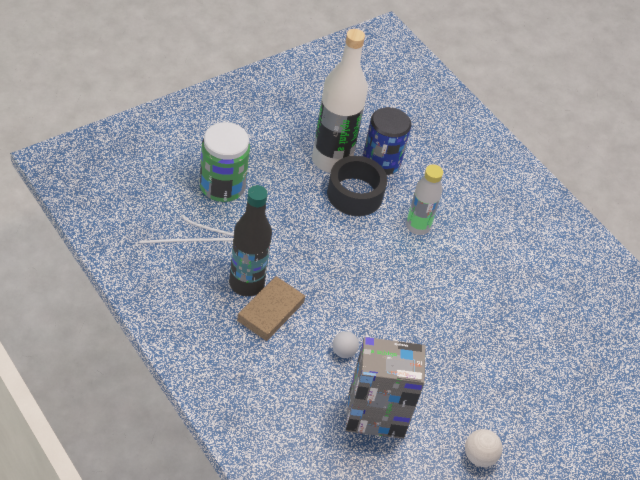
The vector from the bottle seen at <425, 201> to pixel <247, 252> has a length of thirty-four centimetres.
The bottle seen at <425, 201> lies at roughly one hundred ninety-five centimetres from the camera.
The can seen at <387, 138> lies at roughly two hundred two centimetres from the camera.
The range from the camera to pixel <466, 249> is two hundred one centimetres.
